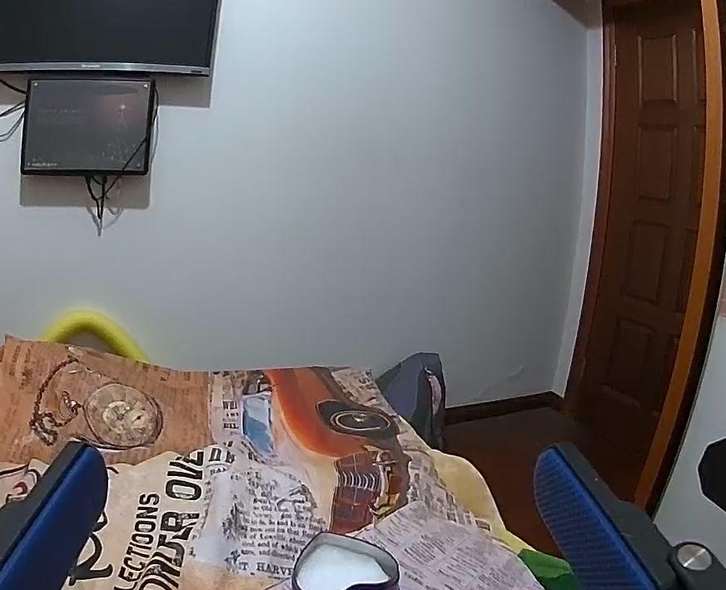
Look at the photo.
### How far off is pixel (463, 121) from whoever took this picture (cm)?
185.7

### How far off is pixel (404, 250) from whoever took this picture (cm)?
185.7

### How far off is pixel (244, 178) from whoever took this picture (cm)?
155.1

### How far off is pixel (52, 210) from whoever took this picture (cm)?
131.1

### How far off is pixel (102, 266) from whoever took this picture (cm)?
141.5

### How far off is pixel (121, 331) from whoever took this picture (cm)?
147.0

